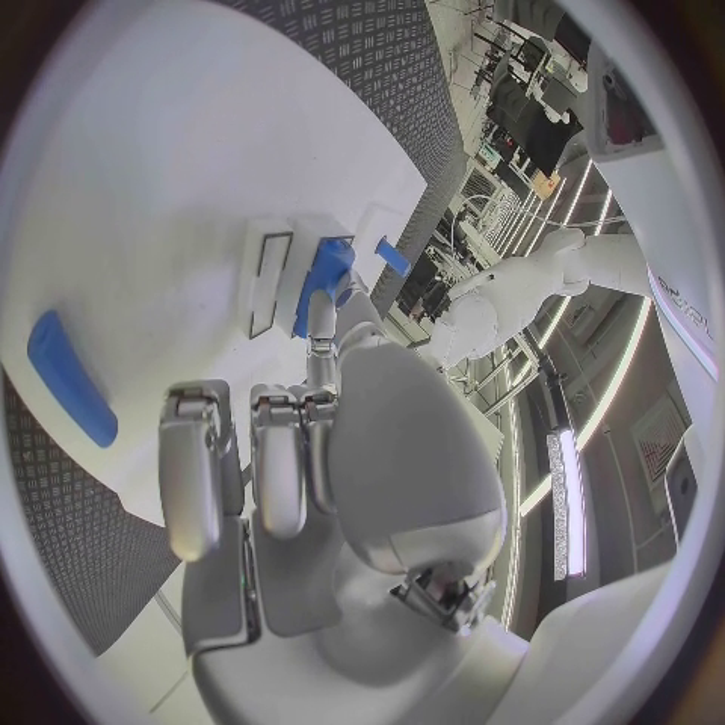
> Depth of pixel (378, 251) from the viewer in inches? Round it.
The z-distance from the camera to pixel (378, 251) is 9 in.
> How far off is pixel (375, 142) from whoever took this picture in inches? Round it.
In camera coordinates, pixel (375, 142) has a depth of 4 in.
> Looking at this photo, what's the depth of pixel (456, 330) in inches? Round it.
The distance from the camera to pixel (456, 330) is 12 in.
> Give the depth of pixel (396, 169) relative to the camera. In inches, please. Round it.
Along the camera's viewing axis, pixel (396, 169) is 6 in out.
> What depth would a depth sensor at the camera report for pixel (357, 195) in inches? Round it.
The estimated depth of pixel (357, 195) from the camera is 6 in.
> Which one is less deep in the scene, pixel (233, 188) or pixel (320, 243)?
In the comparison between pixel (233, 188) and pixel (320, 243), the closer to the camera is pixel (233, 188).
